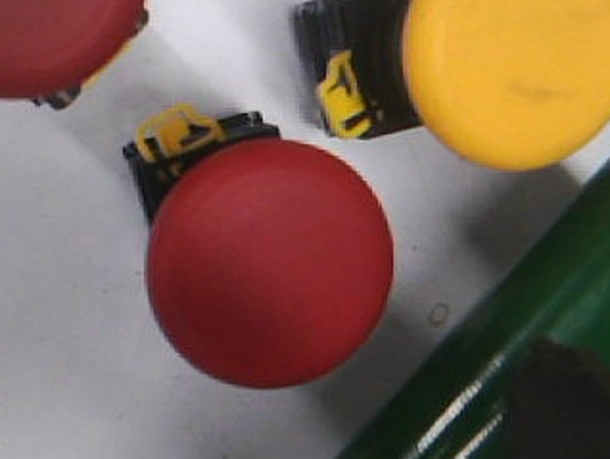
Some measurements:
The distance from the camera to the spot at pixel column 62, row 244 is 20.7 centimeters.
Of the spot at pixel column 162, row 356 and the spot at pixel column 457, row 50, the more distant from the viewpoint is the spot at pixel column 162, row 356.
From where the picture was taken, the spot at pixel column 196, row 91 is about 20.9 centimeters away.
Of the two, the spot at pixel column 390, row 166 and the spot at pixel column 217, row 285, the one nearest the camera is the spot at pixel column 217, row 285.
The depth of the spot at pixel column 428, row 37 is 14.4 centimeters.
